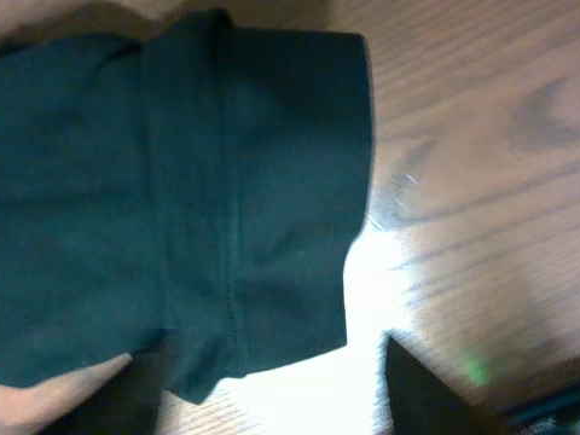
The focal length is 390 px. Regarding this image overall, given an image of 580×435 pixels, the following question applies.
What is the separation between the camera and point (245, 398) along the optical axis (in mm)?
279

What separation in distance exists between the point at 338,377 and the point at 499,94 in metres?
0.207

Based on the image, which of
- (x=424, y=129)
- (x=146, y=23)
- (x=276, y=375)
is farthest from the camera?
(x=276, y=375)

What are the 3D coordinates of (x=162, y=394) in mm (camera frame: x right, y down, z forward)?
(-26, 37, 80)

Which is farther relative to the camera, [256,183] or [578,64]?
[578,64]

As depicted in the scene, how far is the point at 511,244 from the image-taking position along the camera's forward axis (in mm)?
253

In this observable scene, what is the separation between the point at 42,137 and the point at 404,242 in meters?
0.208

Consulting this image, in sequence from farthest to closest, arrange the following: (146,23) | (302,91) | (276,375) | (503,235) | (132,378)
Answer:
(276,375)
(503,235)
(146,23)
(302,91)
(132,378)

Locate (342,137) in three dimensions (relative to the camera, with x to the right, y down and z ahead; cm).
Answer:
(2.2, -3.5, 17.0)

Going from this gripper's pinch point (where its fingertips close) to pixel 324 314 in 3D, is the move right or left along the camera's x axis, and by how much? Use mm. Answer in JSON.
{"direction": "right", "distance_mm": 23}

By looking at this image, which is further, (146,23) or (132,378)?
(146,23)

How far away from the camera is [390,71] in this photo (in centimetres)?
22.0

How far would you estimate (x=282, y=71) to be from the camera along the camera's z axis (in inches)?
6.61

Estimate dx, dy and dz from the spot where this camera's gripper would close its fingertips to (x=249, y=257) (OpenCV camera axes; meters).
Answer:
(-0.015, -0.015, 0.091)

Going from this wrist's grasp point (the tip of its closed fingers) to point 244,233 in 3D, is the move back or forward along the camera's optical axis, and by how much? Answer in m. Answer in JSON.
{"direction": "forward", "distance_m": 0.084}

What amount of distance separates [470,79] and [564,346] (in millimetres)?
196

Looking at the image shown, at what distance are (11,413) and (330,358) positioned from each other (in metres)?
0.234

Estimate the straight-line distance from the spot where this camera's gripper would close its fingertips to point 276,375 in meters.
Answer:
0.195

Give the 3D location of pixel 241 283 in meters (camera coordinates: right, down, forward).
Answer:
(-0.024, 0.032, 0.191)

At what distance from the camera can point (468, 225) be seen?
248 millimetres

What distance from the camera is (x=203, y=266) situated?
184 millimetres

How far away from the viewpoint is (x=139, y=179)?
177 mm

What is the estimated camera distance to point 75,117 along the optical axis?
0.177 m

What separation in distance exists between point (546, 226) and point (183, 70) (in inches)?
9.19

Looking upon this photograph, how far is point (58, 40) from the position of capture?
0.176 metres

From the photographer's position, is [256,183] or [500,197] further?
[500,197]

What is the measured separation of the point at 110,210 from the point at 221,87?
0.252 ft
